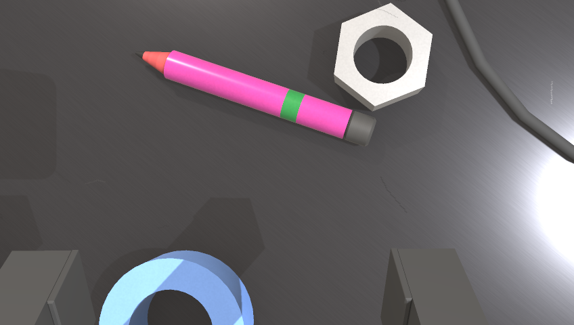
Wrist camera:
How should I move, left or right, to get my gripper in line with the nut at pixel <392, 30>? right
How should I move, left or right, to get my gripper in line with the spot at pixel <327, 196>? right
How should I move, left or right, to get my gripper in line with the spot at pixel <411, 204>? right
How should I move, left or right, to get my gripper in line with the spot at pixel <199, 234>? left
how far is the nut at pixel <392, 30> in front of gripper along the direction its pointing 10.2 cm
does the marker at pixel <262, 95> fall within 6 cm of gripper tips nope
